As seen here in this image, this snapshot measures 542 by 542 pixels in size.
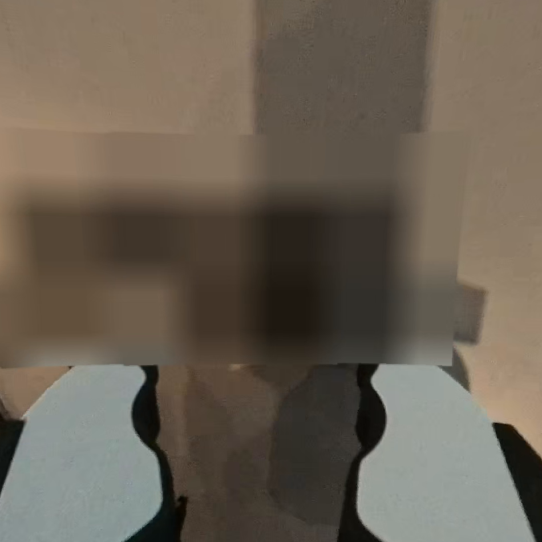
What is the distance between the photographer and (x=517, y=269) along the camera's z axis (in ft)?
0.442

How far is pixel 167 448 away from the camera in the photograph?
164 millimetres

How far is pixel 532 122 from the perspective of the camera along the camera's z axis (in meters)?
0.134

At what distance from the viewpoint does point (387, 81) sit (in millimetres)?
143

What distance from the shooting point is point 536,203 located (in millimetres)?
134

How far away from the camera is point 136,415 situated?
0.088m
